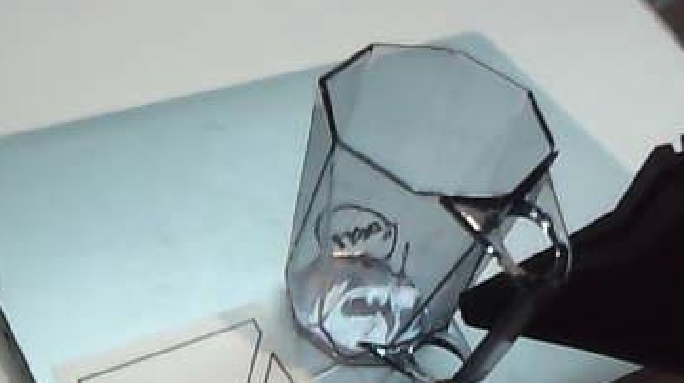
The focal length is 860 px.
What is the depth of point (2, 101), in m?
0.444
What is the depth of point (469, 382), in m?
0.319
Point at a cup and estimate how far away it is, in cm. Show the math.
Location: (429, 155)
Endpoints: (408, 374), (464, 51)
Span in pixels = √((464 − 408)² + (374 − 51)²) = 328 px
Real span ≈ 12.3 cm
Depth = focal length × real span ÷ span in pixels = 860 × 12.3 ÷ 328 = 32.2 cm
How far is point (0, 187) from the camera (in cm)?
37.8
